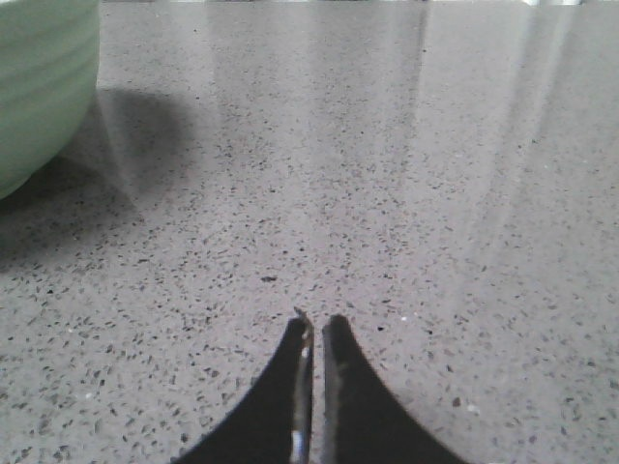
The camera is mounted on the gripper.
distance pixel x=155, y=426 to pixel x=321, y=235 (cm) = 10
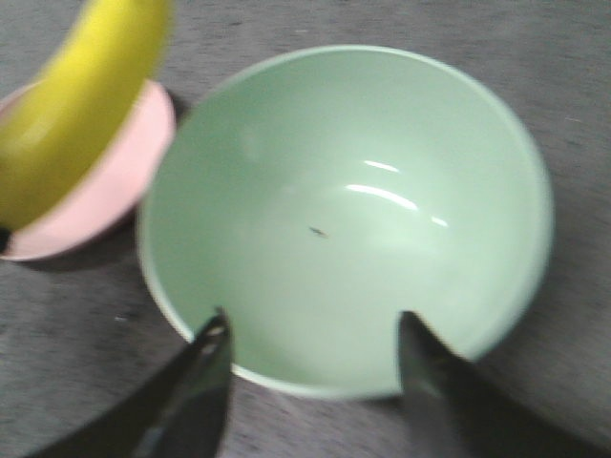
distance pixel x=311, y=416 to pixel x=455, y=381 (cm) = 20
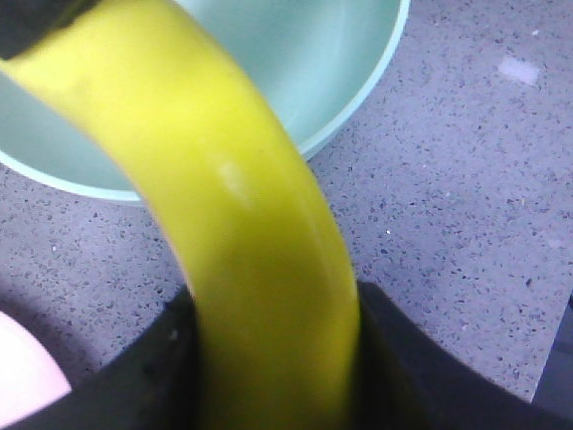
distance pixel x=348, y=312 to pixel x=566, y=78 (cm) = 27
